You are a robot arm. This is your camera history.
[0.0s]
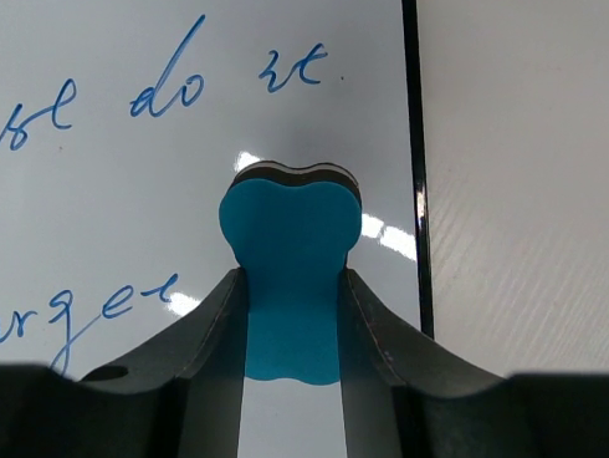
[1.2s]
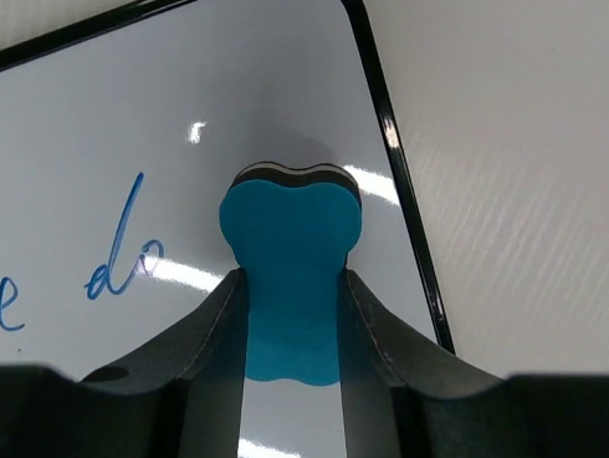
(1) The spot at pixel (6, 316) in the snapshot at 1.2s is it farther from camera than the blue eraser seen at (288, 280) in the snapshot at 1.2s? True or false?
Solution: True.
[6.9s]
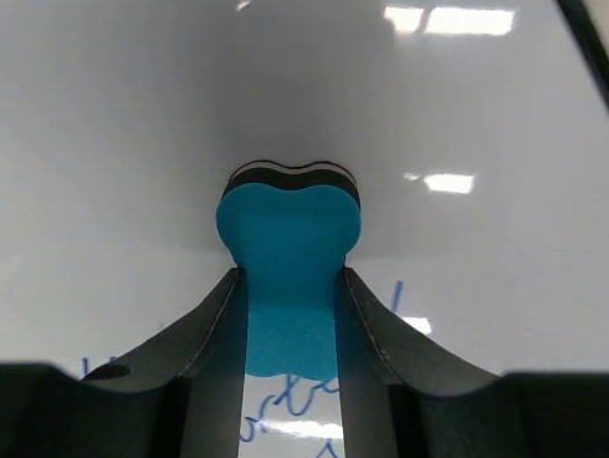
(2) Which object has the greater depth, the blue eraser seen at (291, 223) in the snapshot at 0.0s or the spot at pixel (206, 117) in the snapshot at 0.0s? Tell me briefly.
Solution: The spot at pixel (206, 117) in the snapshot at 0.0s is farther.
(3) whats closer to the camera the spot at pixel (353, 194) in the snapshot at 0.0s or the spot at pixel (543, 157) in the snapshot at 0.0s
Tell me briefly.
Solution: It looks like the spot at pixel (353, 194) in the snapshot at 0.0s is nearer.
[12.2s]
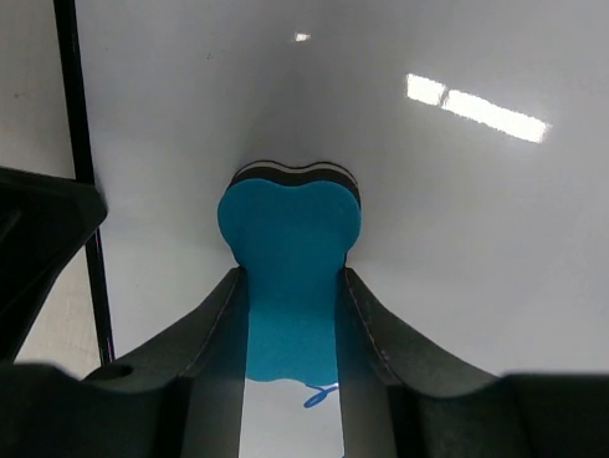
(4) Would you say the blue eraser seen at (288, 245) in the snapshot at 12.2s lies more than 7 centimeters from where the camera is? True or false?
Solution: True.
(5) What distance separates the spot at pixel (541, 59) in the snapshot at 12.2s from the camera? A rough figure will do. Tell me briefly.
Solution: The camera is 14 centimeters from the spot at pixel (541, 59) in the snapshot at 12.2s.
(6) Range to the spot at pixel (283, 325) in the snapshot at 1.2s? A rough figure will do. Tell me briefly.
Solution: 15 centimeters.
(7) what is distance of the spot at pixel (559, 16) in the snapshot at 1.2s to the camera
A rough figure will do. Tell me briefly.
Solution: Looks like 16 centimeters.
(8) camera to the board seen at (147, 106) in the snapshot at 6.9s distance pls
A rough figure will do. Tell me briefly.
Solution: The camera is 14 centimeters from the board seen at (147, 106) in the snapshot at 6.9s.
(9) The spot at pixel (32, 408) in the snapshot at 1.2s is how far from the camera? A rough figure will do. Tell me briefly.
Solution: Roughly 3 centimeters from the viewpoint.
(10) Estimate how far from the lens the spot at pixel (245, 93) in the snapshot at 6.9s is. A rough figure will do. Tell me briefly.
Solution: It's 14 centimeters away.
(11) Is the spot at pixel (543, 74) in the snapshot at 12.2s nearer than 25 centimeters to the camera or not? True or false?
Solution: True.
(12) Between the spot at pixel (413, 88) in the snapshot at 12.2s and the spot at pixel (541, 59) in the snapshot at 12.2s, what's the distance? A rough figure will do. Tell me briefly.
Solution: My estimate is 4 centimeters.
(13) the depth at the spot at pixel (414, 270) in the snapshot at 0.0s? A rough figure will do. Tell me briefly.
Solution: 22 centimeters from the camera.
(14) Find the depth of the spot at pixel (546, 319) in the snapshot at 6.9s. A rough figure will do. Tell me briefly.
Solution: Roughly 18 centimeters from the viewpoint.
